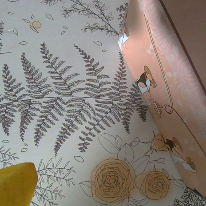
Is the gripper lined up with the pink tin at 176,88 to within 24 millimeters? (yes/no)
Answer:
no
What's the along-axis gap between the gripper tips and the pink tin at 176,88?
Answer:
approx. 32 millimeters
